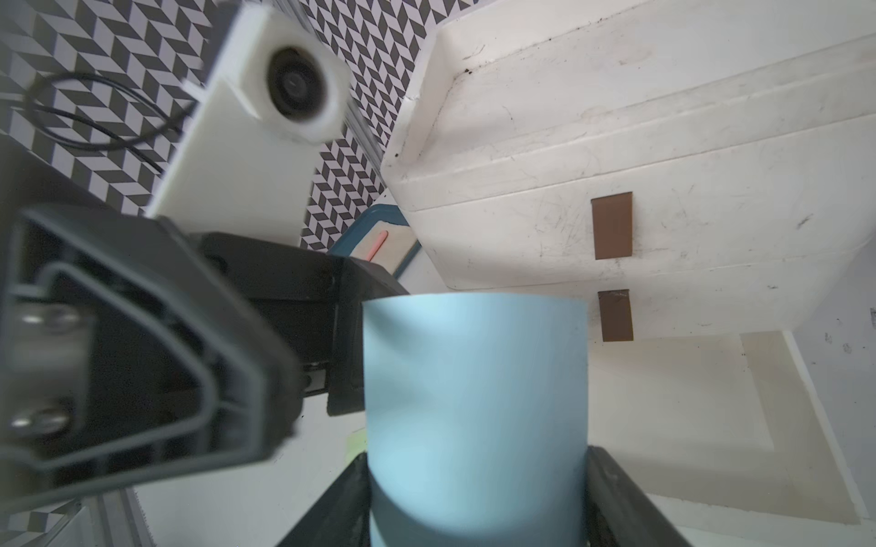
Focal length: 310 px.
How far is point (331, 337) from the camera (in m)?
0.140
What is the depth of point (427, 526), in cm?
6.8
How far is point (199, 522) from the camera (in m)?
0.372
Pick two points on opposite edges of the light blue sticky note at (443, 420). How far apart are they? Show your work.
Physical size: about 5.6 cm
Edge pixels: (367, 420), (586, 420)
Apparent size = 586 - 367 = 219 px
